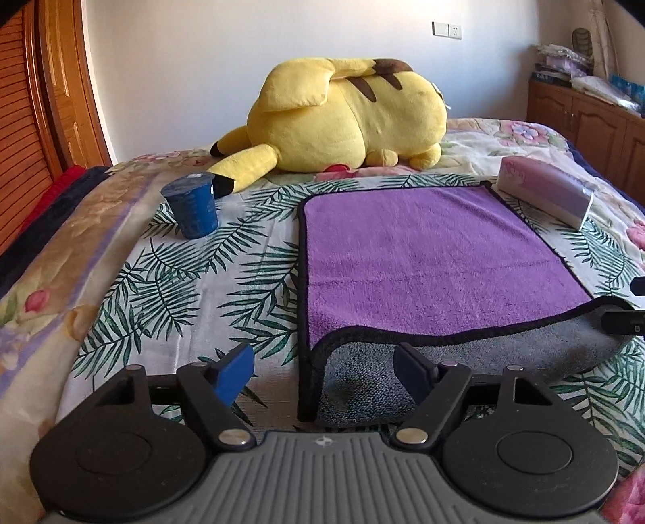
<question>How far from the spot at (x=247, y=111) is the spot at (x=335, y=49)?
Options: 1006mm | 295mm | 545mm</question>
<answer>545mm</answer>
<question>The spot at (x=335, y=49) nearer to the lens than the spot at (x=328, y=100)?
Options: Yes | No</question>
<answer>No</answer>
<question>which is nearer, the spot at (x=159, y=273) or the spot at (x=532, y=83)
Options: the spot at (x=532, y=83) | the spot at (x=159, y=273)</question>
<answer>the spot at (x=159, y=273)</answer>
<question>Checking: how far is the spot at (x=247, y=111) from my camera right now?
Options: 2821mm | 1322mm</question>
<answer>1322mm</answer>
